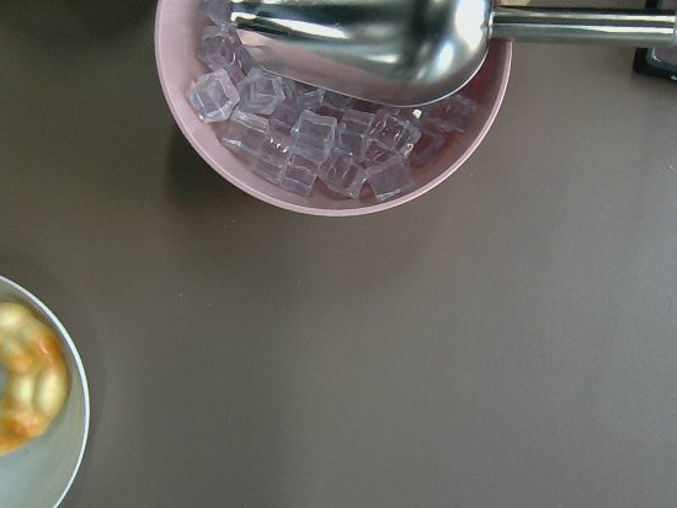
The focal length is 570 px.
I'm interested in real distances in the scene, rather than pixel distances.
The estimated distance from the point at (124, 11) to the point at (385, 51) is 0.218 m.
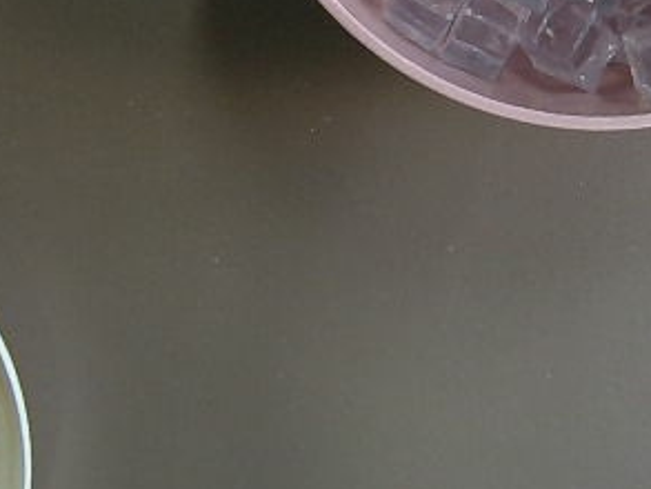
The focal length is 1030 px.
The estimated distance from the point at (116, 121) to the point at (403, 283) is 0.116 m.
